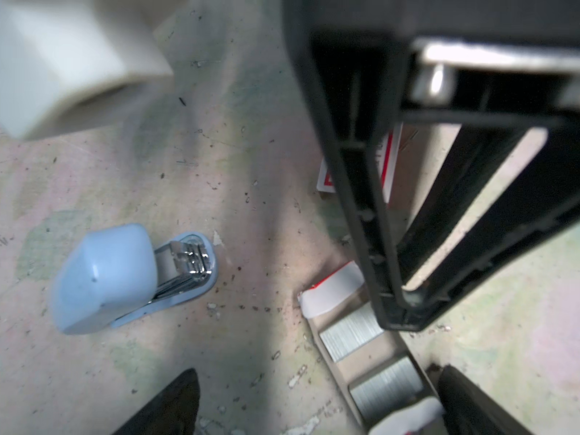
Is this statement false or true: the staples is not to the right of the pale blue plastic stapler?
False.
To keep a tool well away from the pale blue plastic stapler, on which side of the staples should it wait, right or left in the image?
Right.
